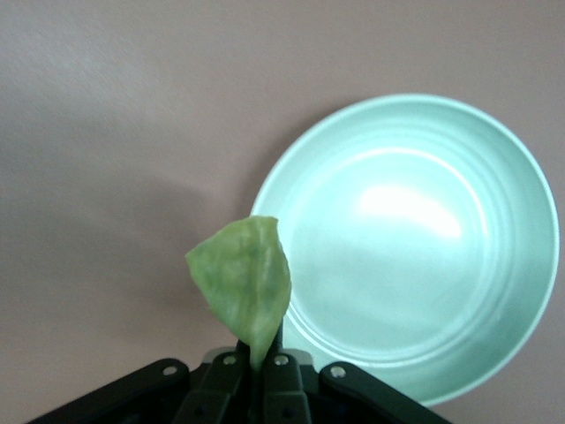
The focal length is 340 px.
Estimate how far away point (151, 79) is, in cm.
20.6
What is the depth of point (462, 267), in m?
0.231
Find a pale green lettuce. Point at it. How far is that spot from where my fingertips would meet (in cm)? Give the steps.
Where the fingertips would meet: pixel (263, 345), depth ≈ 16.4 cm
Pale green lettuce: pixel (240, 273), depth ≈ 13.1 cm
Forward = object depth − fingertip depth = 13.1 − 16.4 = -3.3 cm
Right of the fingertips ≈ -0.7 cm
Down from the fingertips ≈ -4.0 cm
Total distance = √(forward² + right² + down²) = √((-3.3)² + (-0.7)² + (-4.0)²) = 5.2 cm
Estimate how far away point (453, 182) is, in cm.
22.1
